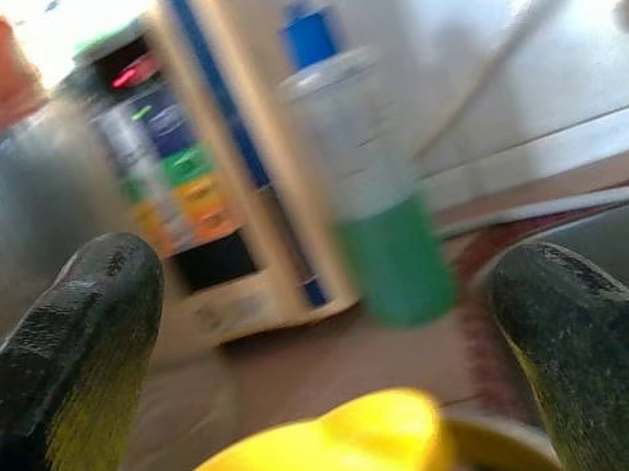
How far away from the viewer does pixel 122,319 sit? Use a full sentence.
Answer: In this image, the depth of pixel 122,319 is roughly 0.078m.
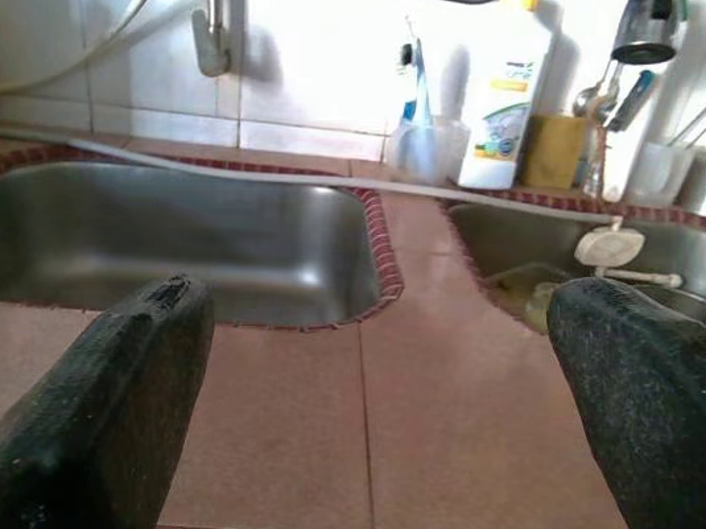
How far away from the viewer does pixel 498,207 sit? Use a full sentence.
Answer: In this image, the depth of pixel 498,207 is roughly 0.638m.
